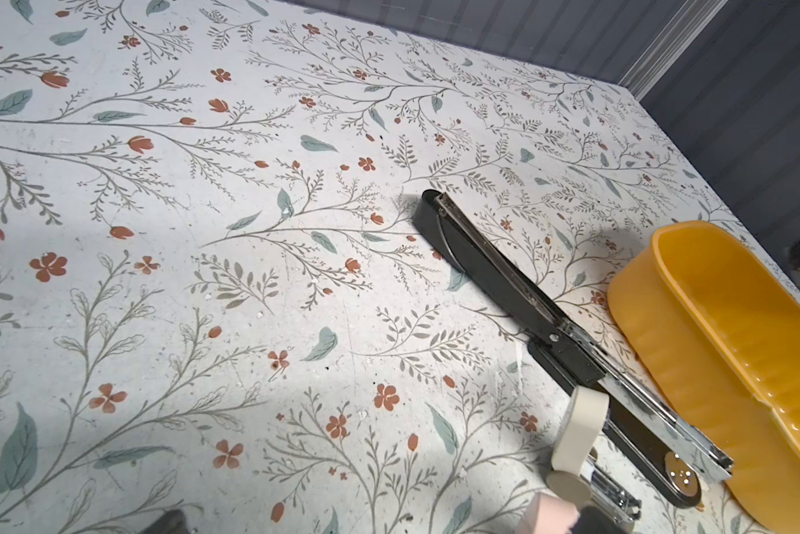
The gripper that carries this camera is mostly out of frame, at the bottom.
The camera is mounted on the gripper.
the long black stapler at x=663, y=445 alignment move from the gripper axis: right: 8.2 inches; down: 4.8 inches
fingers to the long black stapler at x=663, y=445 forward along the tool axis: 5.8 inches
